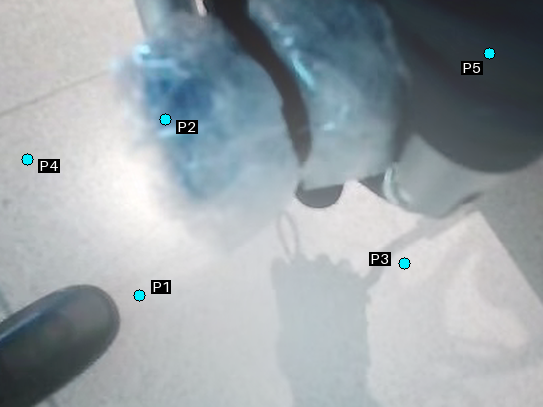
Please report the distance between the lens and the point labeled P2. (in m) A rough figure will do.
0.10 m
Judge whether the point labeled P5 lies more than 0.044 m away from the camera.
Yes
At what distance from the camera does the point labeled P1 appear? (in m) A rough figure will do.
0.38 m
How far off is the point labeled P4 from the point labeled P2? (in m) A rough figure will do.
0.35 m
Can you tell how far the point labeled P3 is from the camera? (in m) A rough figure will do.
0.40 m
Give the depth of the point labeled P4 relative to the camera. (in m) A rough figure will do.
0.40 m
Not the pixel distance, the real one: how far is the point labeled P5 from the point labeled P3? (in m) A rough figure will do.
0.36 m
